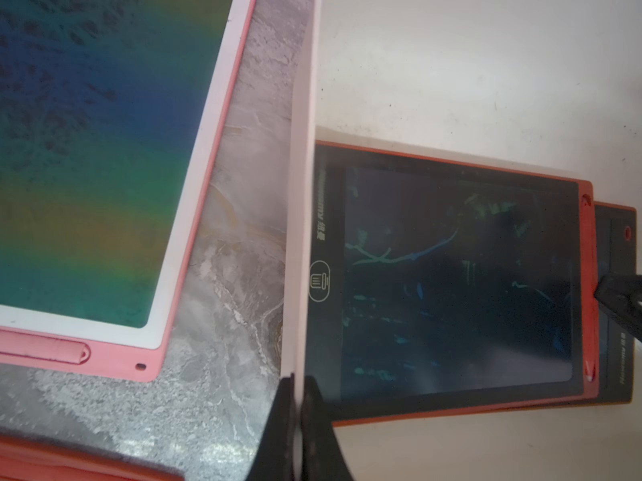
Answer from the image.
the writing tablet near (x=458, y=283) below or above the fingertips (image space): above
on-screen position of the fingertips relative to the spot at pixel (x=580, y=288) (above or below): below
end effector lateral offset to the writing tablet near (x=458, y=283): 0.099 m to the right
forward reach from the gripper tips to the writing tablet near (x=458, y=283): 0.075 m
